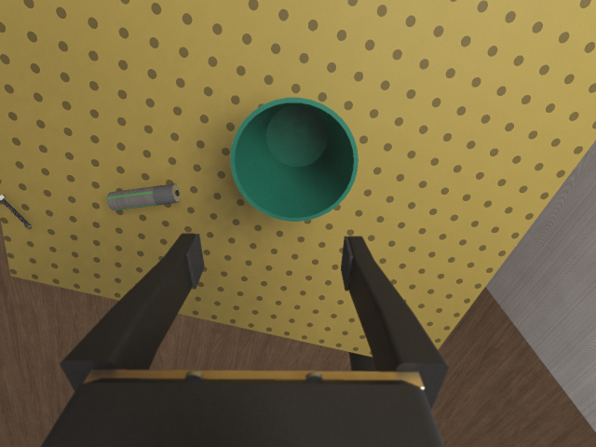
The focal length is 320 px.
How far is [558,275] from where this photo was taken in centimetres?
55.1

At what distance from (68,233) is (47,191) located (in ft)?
0.159

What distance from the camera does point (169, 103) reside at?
273mm

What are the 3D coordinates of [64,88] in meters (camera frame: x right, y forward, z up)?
(-0.198, 0.269, 0.114)

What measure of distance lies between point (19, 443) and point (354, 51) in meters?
2.722

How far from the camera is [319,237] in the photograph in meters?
0.335

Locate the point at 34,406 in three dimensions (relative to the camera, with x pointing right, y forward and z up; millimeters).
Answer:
(-1386, 1670, -964)

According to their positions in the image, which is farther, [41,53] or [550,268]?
[550,268]

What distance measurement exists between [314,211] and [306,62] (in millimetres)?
123

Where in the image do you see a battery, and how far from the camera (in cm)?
(143, 196), 29.7 cm

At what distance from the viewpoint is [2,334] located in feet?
4.626

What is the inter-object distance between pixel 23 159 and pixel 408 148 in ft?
1.182

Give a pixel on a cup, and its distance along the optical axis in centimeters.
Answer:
[294,159], 29.0 centimeters

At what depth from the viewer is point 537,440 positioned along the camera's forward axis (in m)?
1.724

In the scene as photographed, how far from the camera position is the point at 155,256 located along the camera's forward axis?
0.351m

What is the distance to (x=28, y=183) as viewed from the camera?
0.312 m

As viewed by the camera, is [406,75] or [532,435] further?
[532,435]

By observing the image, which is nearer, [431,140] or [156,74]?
[156,74]

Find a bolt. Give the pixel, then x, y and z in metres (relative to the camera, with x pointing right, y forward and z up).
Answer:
[13,210], at (-0.288, 0.321, 0.013)

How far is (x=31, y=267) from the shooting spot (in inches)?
14.27
